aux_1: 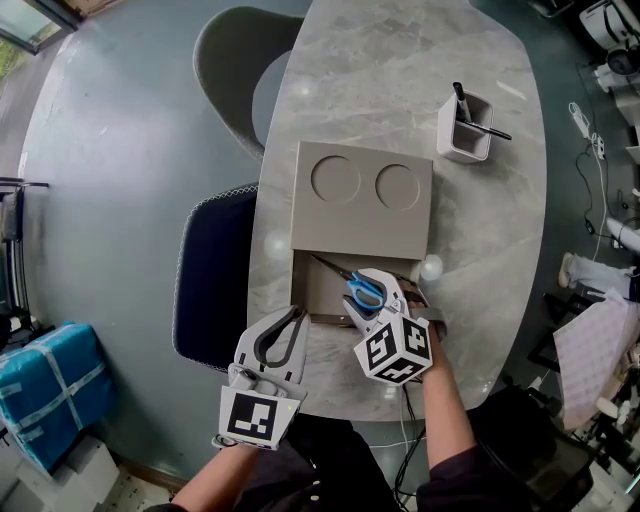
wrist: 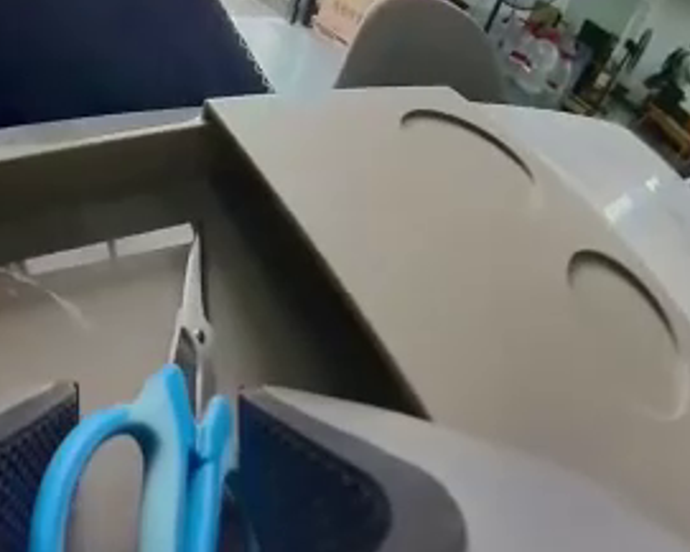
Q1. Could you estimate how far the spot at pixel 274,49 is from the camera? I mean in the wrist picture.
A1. 2.047 m

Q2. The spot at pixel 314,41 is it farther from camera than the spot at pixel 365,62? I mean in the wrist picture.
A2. yes

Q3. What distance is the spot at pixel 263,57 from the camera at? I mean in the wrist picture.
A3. 1.950 m

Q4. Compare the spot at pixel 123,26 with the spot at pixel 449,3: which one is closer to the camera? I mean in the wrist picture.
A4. the spot at pixel 123,26

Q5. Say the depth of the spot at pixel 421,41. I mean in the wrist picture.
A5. 0.478 m

